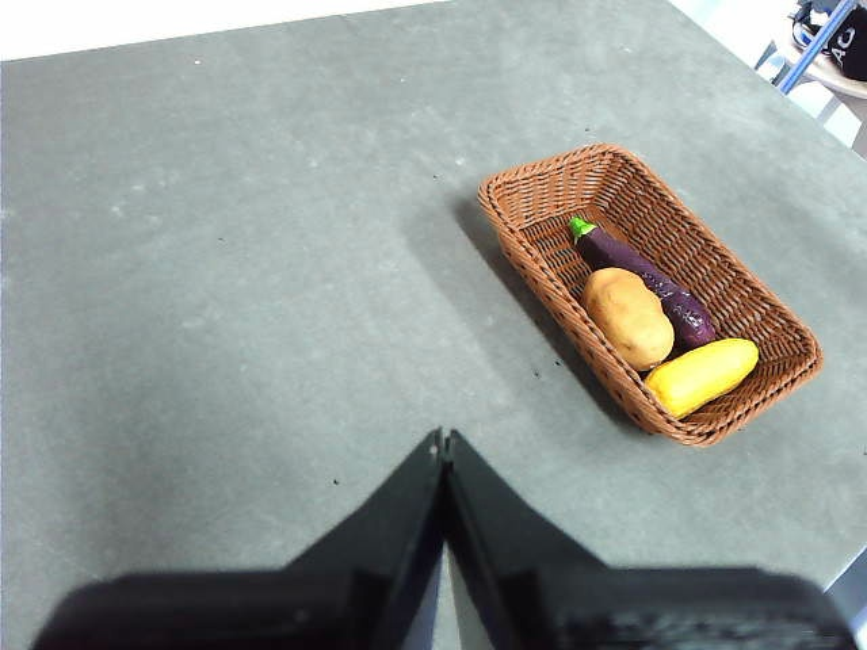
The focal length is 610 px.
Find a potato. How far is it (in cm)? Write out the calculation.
Position in the image: (621, 305)
Edges: (595, 271), (664, 358)
Size in the image = √((664 - 595)² + (358 - 271)²) = 111 px
Actual size ≈ 9.4 cm
Depth = focal length · actual size / size in the image = 610 · 9.4 / 111 = 51.7 cm
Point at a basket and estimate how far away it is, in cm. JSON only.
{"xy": [531, 199], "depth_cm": 59.0}
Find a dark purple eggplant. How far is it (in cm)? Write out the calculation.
Position in the image: (603, 251)
Edges: (572, 218), (709, 341)
Size in the image = √((709 - 572)² + (341 - 218)²) = 184 px
Actual size ≈ 17.4 cm
Depth = focal length · actual size / size in the image = 610 · 17.4 / 184 = 57.7 cm
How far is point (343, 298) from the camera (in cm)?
52.5
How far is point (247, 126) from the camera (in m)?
0.62
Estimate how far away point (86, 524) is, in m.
0.38
